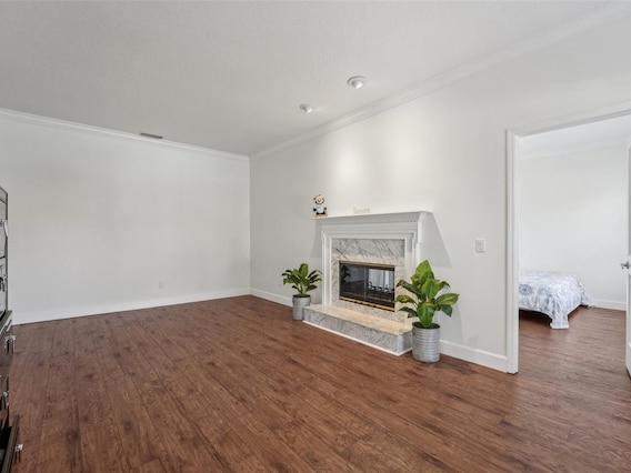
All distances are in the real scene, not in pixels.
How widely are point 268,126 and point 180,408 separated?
3766 mm

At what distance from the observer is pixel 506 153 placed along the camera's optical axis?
2813mm

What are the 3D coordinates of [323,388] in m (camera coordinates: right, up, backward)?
(0.07, -1.20, -2.54)

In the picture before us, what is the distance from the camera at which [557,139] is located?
5.12 metres

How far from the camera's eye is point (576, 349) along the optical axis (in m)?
3.37

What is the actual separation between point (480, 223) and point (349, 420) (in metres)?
2.07

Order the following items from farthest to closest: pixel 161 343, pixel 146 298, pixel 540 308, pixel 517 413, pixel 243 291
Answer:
pixel 243 291 → pixel 146 298 → pixel 540 308 → pixel 161 343 → pixel 517 413

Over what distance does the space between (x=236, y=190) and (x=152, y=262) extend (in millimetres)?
2016

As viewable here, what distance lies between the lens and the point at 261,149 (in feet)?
19.6

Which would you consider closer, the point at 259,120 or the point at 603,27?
the point at 603,27

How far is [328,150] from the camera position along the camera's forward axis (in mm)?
4705

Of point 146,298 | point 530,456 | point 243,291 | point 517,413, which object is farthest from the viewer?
point 243,291

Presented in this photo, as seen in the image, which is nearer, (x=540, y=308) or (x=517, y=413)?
(x=517, y=413)

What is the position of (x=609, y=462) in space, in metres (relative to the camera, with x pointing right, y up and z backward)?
(1.57, -1.20, -1.70)

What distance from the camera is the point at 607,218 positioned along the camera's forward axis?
17.3 ft

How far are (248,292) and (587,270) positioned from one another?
6.08 meters

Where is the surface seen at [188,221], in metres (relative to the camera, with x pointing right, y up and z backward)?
(-2.26, 0.27, -5.77)

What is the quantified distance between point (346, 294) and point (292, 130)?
8.52 ft

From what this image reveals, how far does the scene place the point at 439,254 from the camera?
3.31m

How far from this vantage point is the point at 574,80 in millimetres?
2452

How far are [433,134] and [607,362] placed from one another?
2.73 metres

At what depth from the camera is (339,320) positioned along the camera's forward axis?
3890 mm

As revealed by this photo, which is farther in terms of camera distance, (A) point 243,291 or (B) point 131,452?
(A) point 243,291
